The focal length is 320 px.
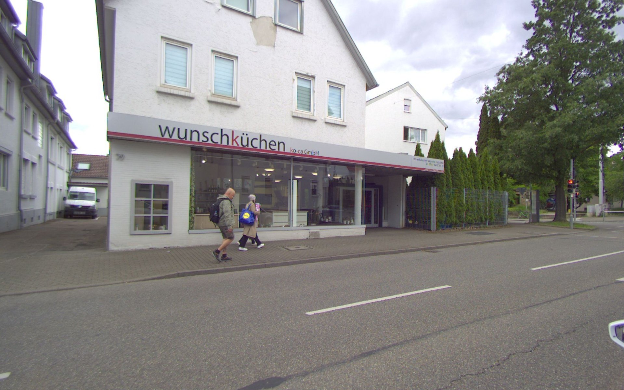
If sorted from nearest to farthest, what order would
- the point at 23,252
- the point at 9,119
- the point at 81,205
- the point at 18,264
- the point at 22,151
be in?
1. the point at 18,264
2. the point at 23,252
3. the point at 9,119
4. the point at 22,151
5. the point at 81,205

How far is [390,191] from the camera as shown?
18213 millimetres

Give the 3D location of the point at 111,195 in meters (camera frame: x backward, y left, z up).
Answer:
(-8.76, 5.56, 0.05)

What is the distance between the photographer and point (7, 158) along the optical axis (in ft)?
44.4

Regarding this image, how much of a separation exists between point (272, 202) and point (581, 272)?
16299 mm

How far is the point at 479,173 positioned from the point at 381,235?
9719 mm

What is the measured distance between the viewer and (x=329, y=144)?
1205cm

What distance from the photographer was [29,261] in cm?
712

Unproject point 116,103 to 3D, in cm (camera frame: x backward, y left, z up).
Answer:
(-885, 547, 250)

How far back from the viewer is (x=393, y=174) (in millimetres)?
18040

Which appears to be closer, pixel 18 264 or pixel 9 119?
pixel 18 264

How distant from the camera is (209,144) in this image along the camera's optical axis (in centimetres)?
967

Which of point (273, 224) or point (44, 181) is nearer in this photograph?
point (273, 224)

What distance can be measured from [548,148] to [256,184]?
2195 centimetres

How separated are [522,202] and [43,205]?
52.5 metres

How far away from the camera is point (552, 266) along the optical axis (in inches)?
296

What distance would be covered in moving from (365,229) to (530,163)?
17609 millimetres

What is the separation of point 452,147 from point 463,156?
98 centimetres

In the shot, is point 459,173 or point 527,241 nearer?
point 527,241

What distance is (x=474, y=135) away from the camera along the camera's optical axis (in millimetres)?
27188

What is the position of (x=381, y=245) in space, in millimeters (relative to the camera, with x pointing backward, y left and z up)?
(-10612, -2220, -1532)

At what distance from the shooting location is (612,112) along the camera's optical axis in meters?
20.5

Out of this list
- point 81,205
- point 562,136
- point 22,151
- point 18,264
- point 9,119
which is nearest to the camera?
point 18,264
